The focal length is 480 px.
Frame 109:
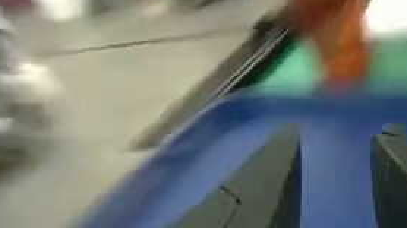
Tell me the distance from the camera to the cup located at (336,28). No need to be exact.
That's 50 centimeters.

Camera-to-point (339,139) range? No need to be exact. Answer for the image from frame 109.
It's 42 centimeters away.

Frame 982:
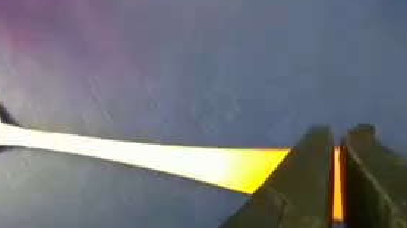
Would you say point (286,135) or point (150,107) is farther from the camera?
Point (150,107) is further away.

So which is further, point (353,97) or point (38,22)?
I'd go with point (38,22).

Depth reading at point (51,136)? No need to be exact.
About 19 centimeters from the camera.

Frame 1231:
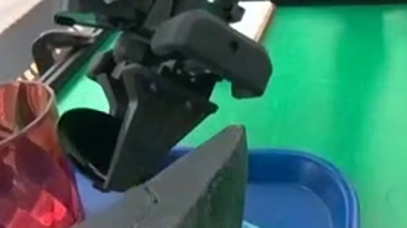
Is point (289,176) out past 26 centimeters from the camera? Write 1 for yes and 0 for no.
1

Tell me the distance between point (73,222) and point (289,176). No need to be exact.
Roughly 19 centimeters.

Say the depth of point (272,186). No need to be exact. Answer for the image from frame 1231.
44 centimeters, roughly.

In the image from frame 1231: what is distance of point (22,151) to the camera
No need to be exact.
It's roughly 38 centimeters from the lens.

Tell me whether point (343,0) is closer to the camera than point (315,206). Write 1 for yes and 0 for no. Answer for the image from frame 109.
0

